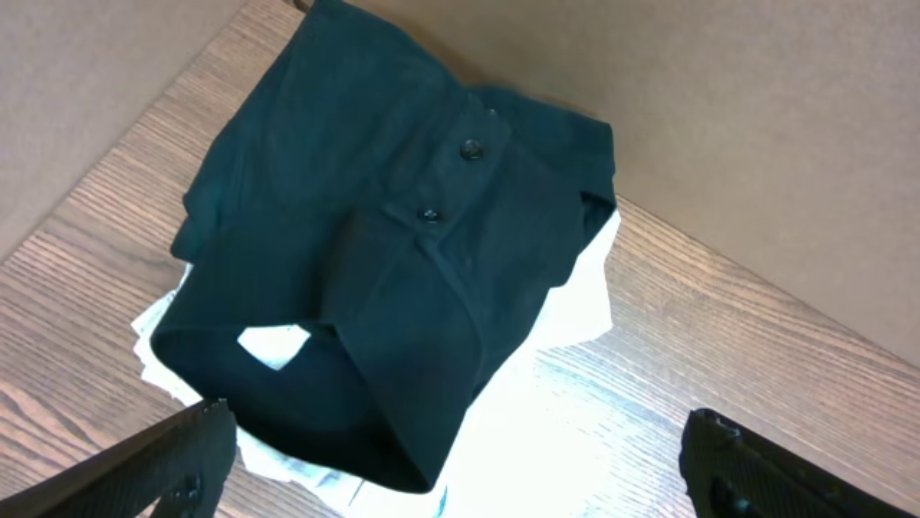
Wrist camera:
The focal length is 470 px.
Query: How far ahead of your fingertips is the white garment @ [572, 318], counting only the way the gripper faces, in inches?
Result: approximately 8.2 inches
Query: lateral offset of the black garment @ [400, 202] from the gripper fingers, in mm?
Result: 29 millimeters left
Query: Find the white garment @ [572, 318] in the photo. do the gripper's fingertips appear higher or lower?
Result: lower
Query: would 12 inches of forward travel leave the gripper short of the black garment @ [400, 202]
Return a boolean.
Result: false
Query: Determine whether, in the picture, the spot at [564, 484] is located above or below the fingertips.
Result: below
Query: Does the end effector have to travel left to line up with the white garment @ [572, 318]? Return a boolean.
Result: false
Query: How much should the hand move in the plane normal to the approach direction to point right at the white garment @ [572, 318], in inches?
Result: 3.1 inches right; 4.3 inches down
